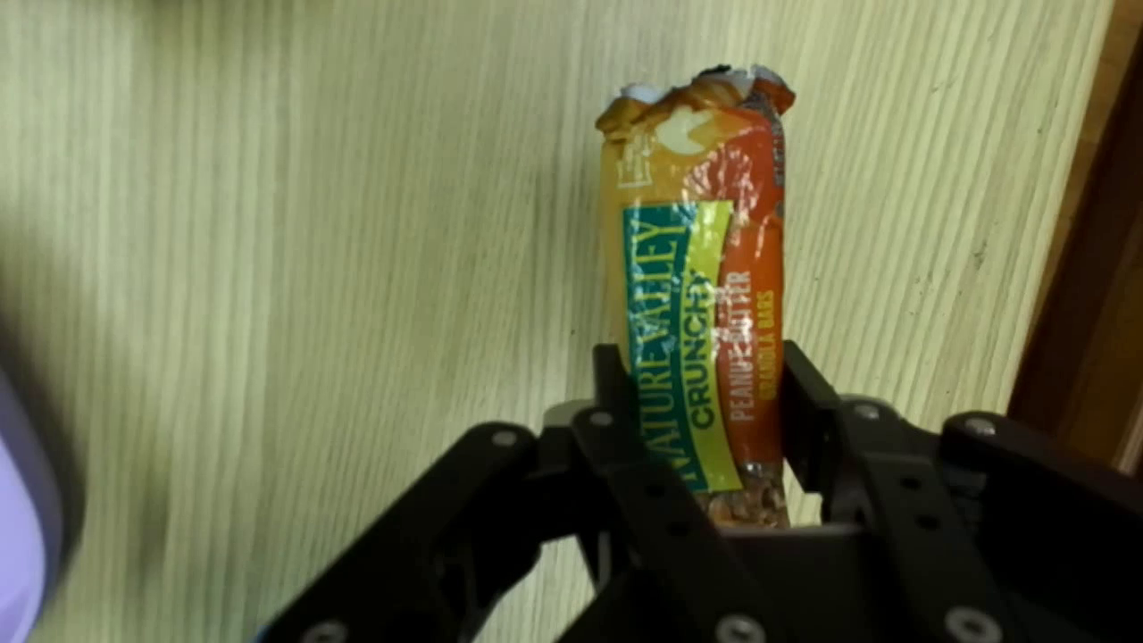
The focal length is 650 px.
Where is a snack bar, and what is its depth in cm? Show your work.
Pixel: (702, 296)
Edge pixels: (606, 294), (782, 296)
Size in the image = √((782 - 606)² + (296 - 294)²) = 176 px
True size ≈ 4.0 cm
Depth = focal length · true size / size in the image = 650 · 4.0 / 176 = 14.8 cm
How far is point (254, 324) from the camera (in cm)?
21.9
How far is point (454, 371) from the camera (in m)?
0.231
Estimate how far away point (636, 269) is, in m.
0.145
